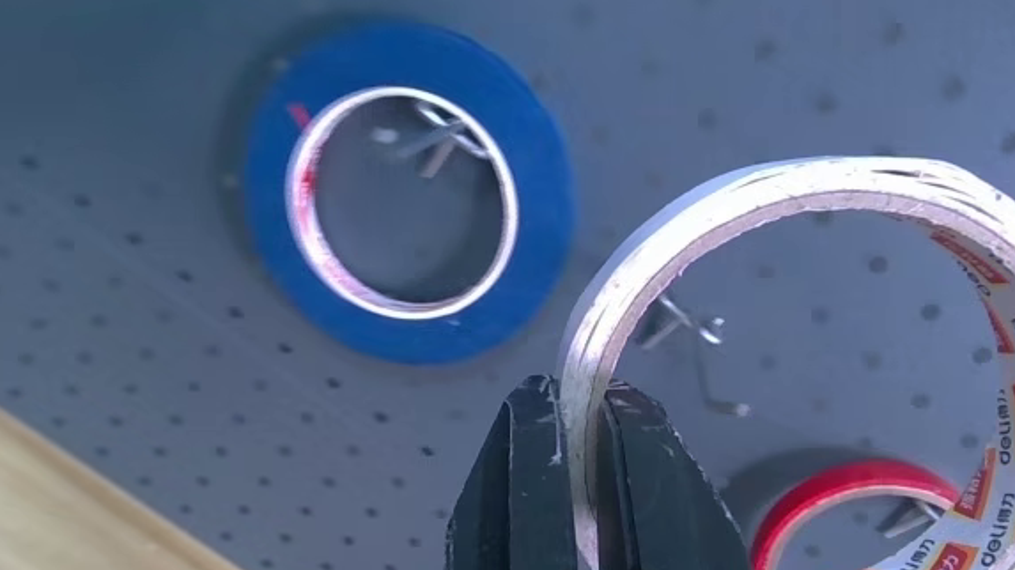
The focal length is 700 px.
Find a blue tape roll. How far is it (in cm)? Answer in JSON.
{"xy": [424, 57], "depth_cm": 22.2}
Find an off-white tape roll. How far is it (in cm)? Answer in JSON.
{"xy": [1014, 521], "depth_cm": 12.7}
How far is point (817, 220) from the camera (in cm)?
22.9
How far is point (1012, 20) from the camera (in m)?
0.20
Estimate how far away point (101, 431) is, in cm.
34.0
